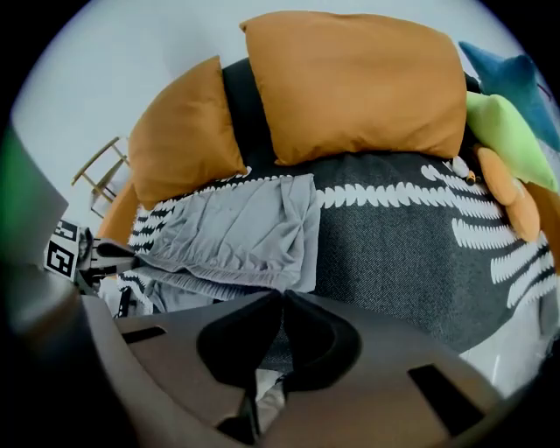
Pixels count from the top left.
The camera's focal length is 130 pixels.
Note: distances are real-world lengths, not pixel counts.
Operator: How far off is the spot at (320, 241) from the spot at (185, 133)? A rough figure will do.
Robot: 0.42 m
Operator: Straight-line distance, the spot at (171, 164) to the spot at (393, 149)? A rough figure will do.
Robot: 0.58 m
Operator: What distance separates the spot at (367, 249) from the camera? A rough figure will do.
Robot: 0.16 m
